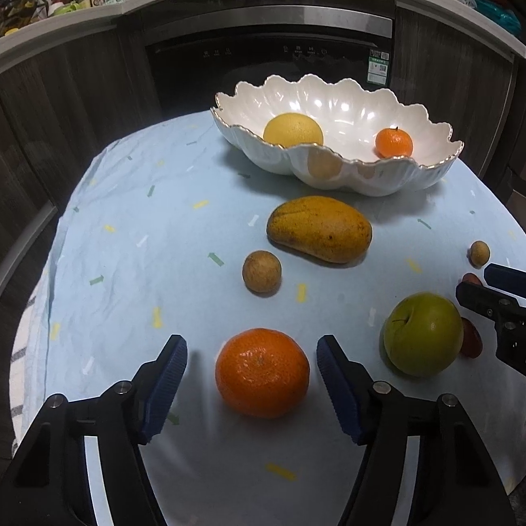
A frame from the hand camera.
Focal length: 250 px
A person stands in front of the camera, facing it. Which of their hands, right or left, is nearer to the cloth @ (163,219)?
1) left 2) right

2

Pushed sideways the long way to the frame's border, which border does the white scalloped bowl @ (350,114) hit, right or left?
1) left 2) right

1

